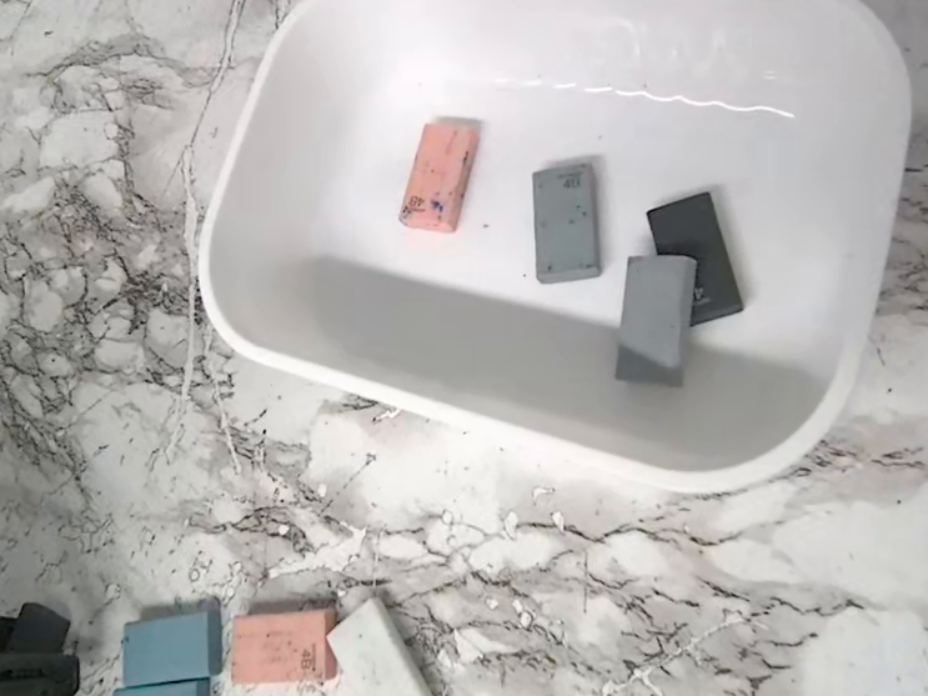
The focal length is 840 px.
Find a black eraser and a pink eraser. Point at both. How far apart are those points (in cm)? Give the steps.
Black eraser: pixel (687, 233), depth ≈ 32.5 cm
Pink eraser: pixel (445, 150), depth ≈ 37.8 cm
Offset across the image ≈ 10.1 cm
Depth offset = 37.8 - 32.5 = 5.3 cm
Distance = sqrt(offset across the image^2 + depth offset^2) = sqrt(10.1^2 + 5.3^2) = 11.4 cm
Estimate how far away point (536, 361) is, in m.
0.34
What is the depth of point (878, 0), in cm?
33.5
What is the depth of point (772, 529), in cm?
29.4
